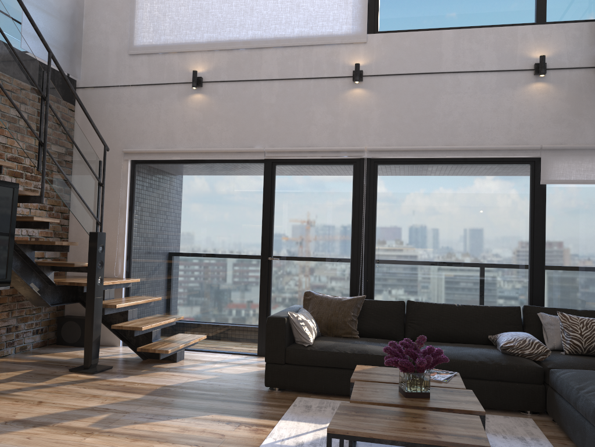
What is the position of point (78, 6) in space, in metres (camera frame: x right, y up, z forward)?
(-2.45, 2.51, 5.76)

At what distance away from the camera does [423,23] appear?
16.9ft

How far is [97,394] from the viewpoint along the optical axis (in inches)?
149

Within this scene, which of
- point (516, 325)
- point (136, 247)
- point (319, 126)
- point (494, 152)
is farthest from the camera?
point (136, 247)

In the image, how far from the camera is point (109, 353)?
17.2ft

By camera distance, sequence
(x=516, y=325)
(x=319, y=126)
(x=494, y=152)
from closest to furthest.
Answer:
(x=516, y=325) < (x=494, y=152) < (x=319, y=126)

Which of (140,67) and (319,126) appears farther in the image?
(140,67)

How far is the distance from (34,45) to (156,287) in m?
2.72

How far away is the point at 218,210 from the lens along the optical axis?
5.51 meters

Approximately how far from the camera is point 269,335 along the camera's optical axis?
4.01 metres

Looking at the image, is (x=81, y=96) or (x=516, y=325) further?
(x=81, y=96)

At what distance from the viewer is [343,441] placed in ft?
8.27

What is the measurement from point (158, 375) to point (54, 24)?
12.4 ft

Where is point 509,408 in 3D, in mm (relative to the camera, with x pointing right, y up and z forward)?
(1494, -1246, 3624)

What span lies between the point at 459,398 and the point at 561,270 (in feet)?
8.91

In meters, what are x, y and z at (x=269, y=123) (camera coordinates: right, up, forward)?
(-0.29, 1.13, 5.36)

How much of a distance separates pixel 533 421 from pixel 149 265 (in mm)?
3989

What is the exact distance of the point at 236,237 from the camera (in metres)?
5.45

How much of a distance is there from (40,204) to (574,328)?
5081 mm

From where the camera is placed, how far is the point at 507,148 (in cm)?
482

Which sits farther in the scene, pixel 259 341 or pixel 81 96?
pixel 81 96

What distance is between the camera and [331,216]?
5.27m

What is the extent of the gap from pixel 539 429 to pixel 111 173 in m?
4.75
